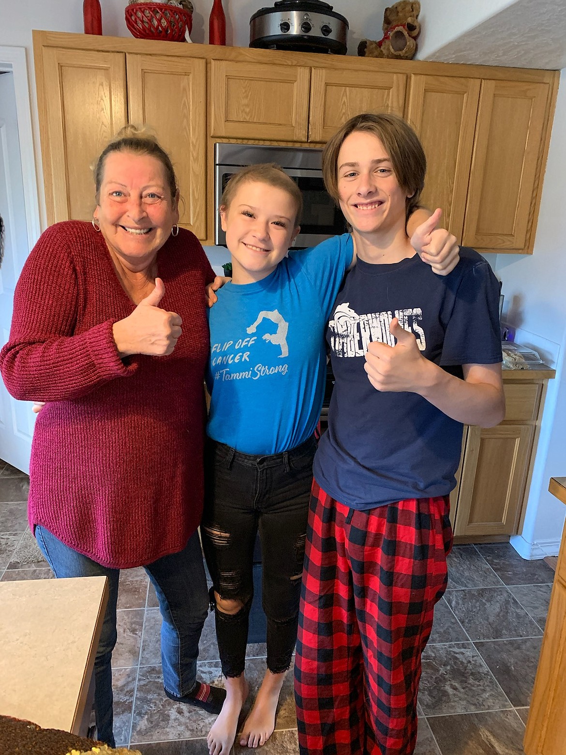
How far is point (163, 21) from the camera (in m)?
2.25
